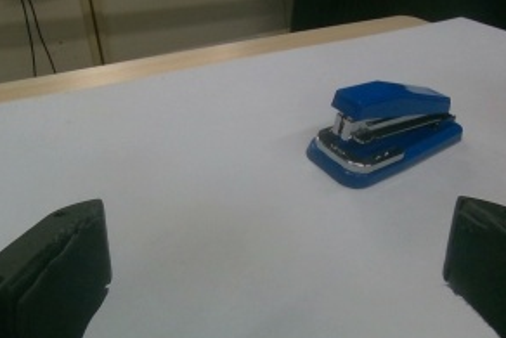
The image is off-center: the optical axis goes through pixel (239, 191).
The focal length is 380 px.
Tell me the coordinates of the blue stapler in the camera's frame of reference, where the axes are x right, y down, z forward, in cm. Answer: 11.5, -4.8, 27.5
